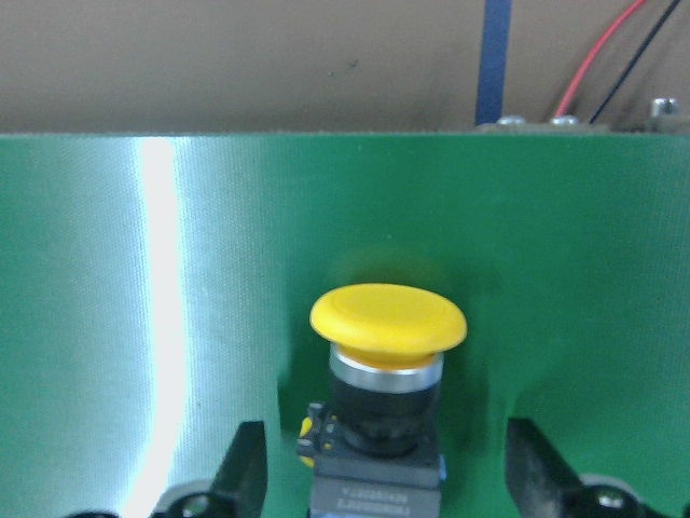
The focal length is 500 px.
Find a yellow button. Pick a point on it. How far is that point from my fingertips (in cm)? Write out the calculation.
Where the fingertips would meet: pixel (384, 439), depth ~ 16.0 cm
Yellow button: pixel (389, 326), depth ~ 12.8 cm
Forward = object depth - fingertip depth = 12.8 - 16.0 = -3.2 cm
Right of the fingertips ~ -0.1 cm
Down from the fingertips ~ -4.0 cm
Distance = sqrt(forward**2 + right**2 + down**2) = sqrt((-3.2)**2 + (-0.1)**2 + (-4.0)**2) = 5.1 cm
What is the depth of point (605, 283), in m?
0.142
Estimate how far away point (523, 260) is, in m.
0.143
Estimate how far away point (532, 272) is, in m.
0.143
